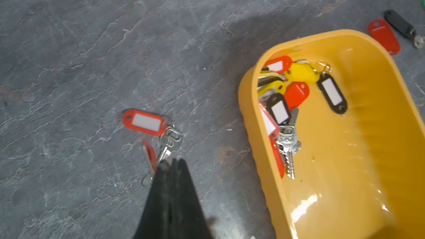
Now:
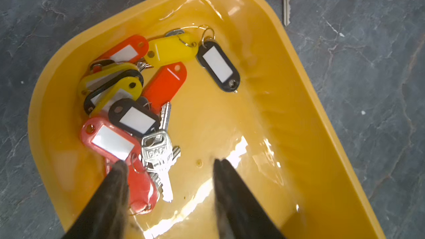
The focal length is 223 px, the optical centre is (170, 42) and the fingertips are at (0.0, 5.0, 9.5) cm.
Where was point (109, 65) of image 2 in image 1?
[266, 71]
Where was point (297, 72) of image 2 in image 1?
[408, 104]
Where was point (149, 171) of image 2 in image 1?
[280, 151]
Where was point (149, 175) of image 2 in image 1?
[280, 154]
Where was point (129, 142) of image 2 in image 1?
[272, 125]
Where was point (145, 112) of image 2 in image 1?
[286, 107]
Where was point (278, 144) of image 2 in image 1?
[376, 164]
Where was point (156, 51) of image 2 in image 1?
[292, 70]
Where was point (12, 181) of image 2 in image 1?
[191, 129]
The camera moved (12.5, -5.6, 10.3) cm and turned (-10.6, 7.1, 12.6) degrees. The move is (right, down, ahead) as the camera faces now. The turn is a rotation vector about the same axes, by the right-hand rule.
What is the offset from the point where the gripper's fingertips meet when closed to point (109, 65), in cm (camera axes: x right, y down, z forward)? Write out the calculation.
Match in image 1: (266, 71)
Lens distortion: small
Without the rotation = (266, 71) rotated by (10.6, -7.1, -12.6) degrees = (234, 12)
Shift in x = 234 − 109 = 125 px
Pixels from centre = 234 − 170 = 64 px
Depth = (focal length × move right − pixels from centre × move ahead) / shift = (223 × 12.5 − 64 × 10.3) / 125 = (2787.5 − 659.2) / 125 = 2128.3 / 125 = 17.0 cm
Right of the camera = (x − centre x) × depth / focal length = (109 − 170) × 17.0 / 223 = -4.7 cm
Down from the camera = (y − centre y) × depth / focal length = (65 − 42) × 17.0 / 223 = 1.8 cm
Offset = (right, down, depth) − fingertips = (-4.7, 1.8, 17.0) − (0.0, 5.0, 9.5) = (-4.7, -3.2, 7.5) cm
Is that point where the fingertips would close? no
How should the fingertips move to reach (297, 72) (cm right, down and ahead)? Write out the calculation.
Match in image 1: (408, 104)
Lens distortion: small
Without the rotation = (408, 104) rotated by (10.6, -7.1, -12.6) degrees = (356, 14)
Shift in x = 356 − 297 = 59 px
Pixels from centre = 356 − 170 = 186 px
Depth = (focal length × move right − pixels from centre × move ahead) / shift = (223 × 12.5 − 186 × 10.3) / 59 = (2787.5 − 1915.8) / 59 = 871.7 / 59 = 14.8 cm
Right of the camera = (x − centre x) × depth / focal length = (297 − 170) × 14.8 / 223 = 8.4 cm
Down from the camera = (y − centre y) × depth / focal length = (72 − 42) × 14.8 / 223 = 2.0 cm
Offset = (right, down, depth) − fingertips = (8.4, 2.0, 14.8) − (0.0, 5.0, 9.5) = (8.4, -3.0, 5.3) cm
Is that point where the fingertips would close? no
